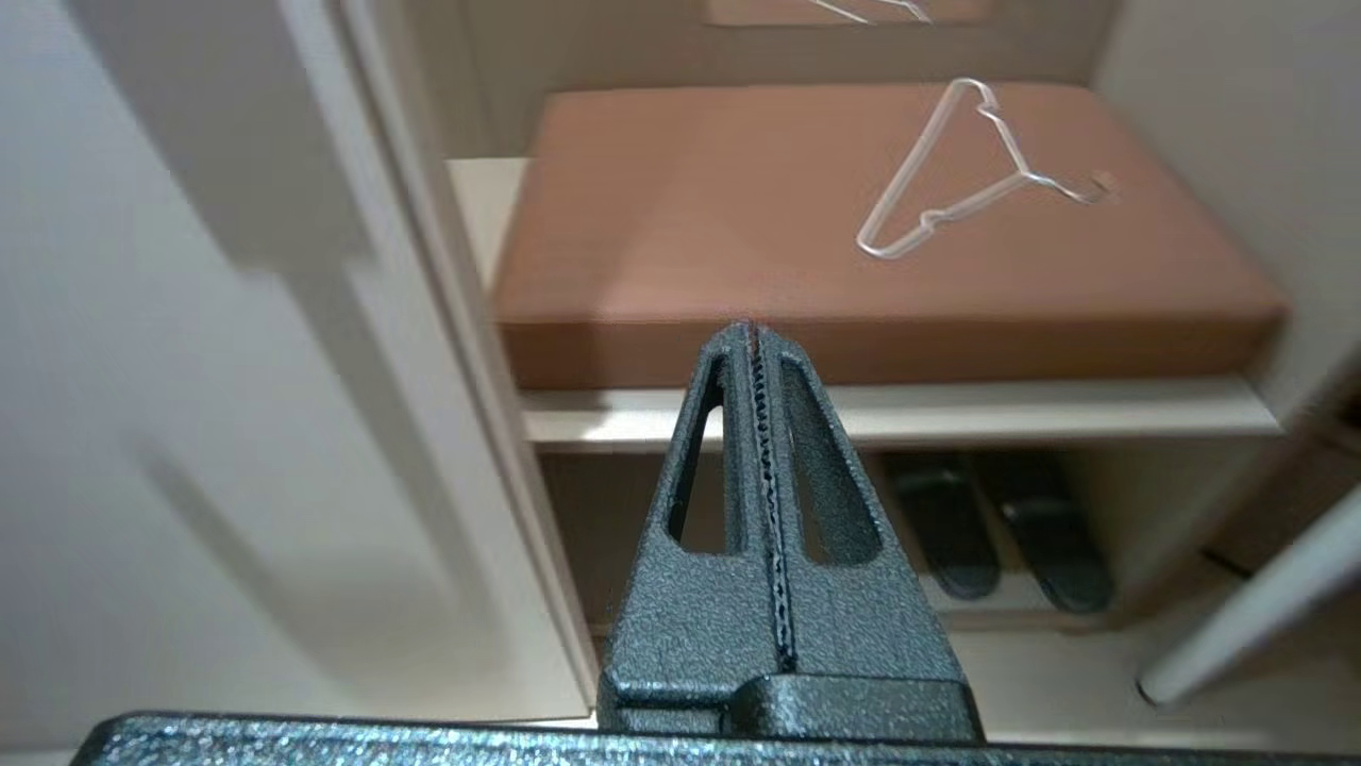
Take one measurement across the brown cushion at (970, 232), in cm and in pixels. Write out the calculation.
Real size ≈ 66.8 cm
Edge pixels: (507, 240), (1223, 228)
Size in the image = sqrt((1223 - 507)^2 + (240 - 228)^2) = 716 px
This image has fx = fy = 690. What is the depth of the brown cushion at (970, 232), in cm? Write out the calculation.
Depth = focal length * real size / size in the image = 690 * 66.8 / 716 = 64.4 cm
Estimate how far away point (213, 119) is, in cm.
28.0
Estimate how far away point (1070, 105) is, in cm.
79.9
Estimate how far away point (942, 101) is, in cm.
80.7
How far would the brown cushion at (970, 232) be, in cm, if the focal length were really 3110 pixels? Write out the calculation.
Depth = focal length * real size / size in the image = 3110 * 66.8 / 716 = 290.2 cm
